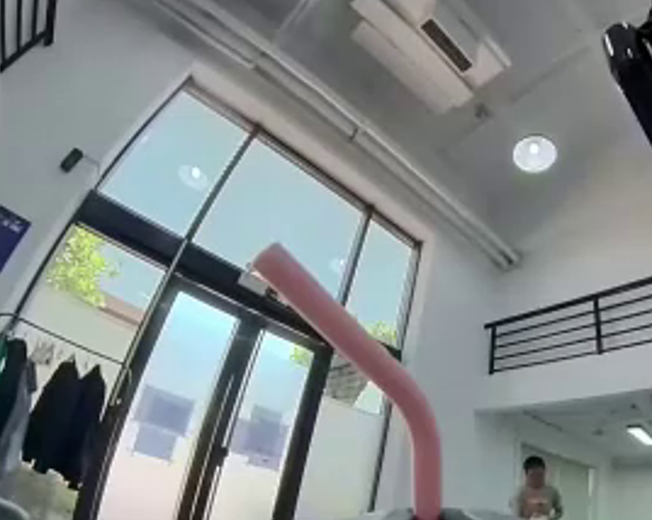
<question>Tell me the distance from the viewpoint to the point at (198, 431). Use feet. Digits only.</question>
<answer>9.3</answer>
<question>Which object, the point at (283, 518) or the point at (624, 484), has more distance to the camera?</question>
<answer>point at (624, 484)</answer>
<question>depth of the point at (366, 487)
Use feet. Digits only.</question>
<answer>10.8</answer>
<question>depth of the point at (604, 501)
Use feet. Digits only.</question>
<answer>15.7</answer>
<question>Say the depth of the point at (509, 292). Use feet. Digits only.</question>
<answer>15.8</answer>
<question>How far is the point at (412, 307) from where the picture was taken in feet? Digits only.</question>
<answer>14.5</answer>
